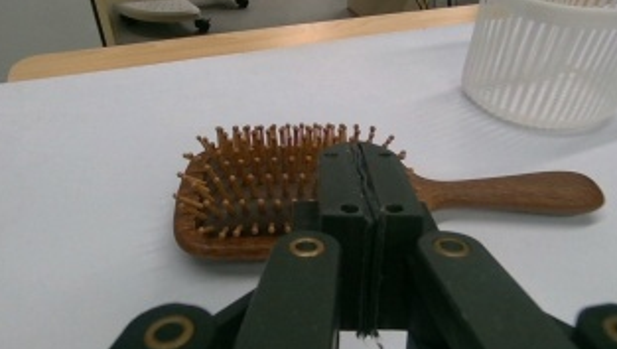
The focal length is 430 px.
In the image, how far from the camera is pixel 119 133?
29.3 cm

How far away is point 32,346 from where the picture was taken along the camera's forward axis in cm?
18.0

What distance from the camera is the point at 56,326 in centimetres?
18.7

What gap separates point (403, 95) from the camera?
1.144ft

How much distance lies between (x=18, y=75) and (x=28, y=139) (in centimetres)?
14.4

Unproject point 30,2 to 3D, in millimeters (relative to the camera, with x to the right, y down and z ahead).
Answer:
(-768, -474, 1154)

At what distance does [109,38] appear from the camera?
4.285 ft

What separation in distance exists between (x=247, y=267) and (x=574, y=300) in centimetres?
15.9

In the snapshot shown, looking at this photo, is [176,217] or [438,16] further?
[438,16]

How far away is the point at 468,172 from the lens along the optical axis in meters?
0.277

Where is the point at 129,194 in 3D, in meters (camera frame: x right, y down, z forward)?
(-0.104, 0.011, 0.249)

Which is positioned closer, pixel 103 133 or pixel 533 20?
pixel 533 20

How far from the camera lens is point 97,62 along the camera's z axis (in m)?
0.408

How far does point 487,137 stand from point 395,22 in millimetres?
251

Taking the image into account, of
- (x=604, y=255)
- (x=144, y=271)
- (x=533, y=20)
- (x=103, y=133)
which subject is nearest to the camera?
(x=144, y=271)

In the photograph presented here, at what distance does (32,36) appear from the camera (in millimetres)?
1209

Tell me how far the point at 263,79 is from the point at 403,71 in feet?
0.411
